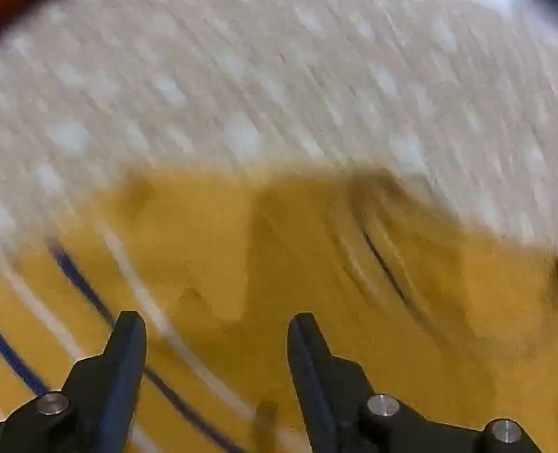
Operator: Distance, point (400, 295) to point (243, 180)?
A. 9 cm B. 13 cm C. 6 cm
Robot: A
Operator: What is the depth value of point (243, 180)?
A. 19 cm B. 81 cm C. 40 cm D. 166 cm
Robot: A
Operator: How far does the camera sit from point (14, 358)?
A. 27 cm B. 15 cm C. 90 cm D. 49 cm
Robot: B
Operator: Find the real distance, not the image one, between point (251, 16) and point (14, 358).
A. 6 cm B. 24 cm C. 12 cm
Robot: B
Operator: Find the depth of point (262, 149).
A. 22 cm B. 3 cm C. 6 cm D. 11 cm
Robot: A
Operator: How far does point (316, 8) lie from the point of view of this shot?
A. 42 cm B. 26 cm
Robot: B
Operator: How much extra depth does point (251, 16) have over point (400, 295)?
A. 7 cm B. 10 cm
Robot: A
